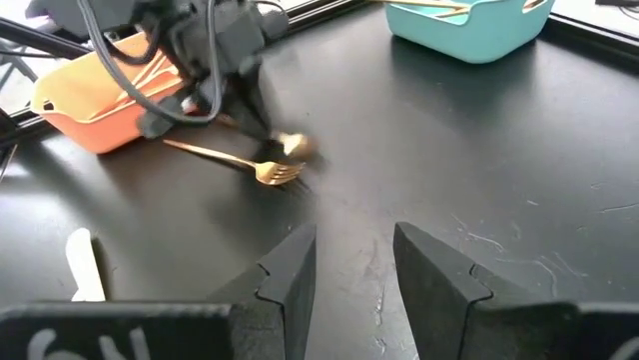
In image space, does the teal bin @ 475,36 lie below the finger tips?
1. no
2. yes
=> 1
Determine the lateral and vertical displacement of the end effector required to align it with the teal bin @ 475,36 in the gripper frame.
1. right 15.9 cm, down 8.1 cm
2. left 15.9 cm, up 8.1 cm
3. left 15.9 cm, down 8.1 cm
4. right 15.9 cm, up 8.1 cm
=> 4
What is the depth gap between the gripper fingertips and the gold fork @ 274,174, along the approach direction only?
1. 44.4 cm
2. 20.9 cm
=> 2
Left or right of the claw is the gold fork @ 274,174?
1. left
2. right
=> 1
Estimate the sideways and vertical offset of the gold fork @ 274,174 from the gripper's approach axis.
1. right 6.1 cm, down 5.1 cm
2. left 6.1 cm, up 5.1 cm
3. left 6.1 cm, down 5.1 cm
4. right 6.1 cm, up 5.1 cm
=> 3
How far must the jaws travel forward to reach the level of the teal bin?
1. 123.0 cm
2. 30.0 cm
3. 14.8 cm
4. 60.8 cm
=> 2
